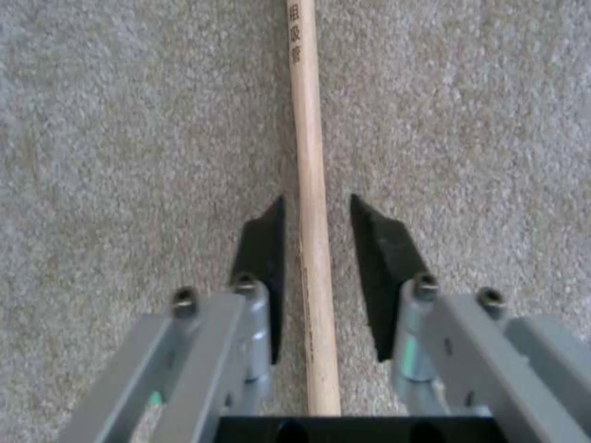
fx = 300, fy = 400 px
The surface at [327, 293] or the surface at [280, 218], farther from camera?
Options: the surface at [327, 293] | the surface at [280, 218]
the surface at [327, 293]
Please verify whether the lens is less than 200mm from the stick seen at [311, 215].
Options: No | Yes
Yes
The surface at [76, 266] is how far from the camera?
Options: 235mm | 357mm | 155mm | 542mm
155mm
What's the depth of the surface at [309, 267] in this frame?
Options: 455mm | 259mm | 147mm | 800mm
147mm
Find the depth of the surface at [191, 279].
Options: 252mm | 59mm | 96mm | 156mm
156mm
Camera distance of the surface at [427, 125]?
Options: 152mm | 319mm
152mm
